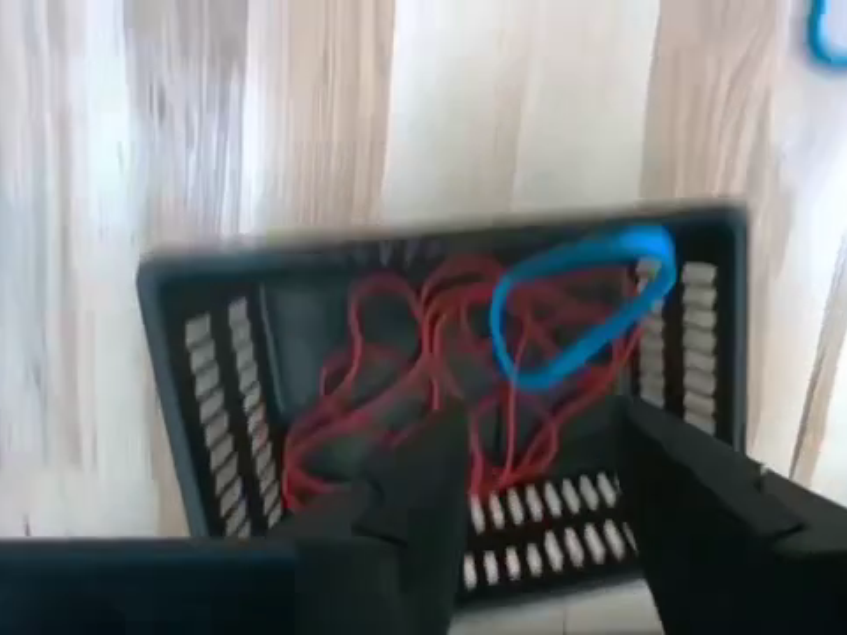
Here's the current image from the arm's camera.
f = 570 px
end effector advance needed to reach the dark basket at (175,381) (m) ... 0.028
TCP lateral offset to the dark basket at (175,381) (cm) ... 8.8 left
